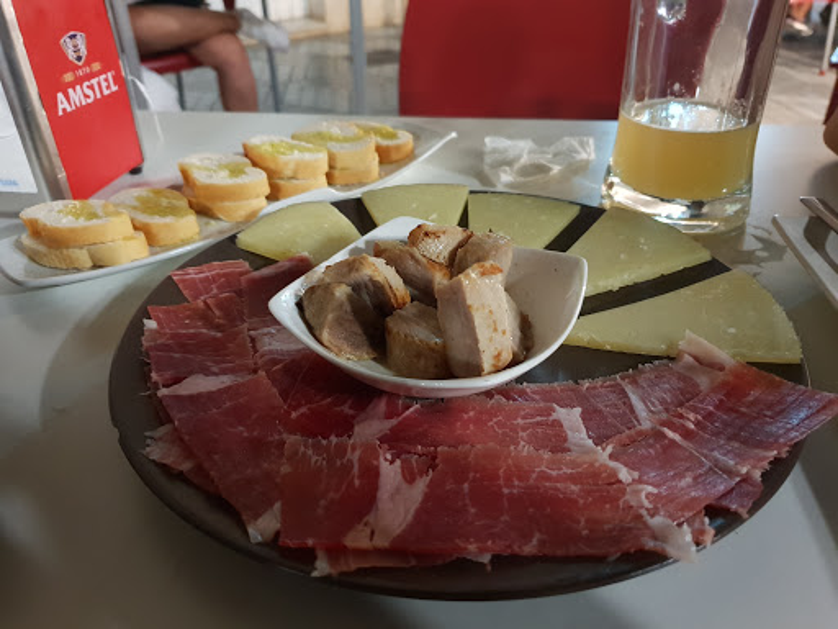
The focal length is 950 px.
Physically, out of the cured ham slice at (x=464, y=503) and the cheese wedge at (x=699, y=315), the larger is the cured ham slice.
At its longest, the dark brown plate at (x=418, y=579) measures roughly 25 cm.
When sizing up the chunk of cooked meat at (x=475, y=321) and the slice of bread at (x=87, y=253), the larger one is the slice of bread.
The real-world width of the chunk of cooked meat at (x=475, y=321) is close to 3 cm.
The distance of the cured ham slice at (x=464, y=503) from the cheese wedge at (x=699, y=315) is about 19 cm.
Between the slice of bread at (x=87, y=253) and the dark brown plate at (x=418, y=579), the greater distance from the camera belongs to the slice of bread.
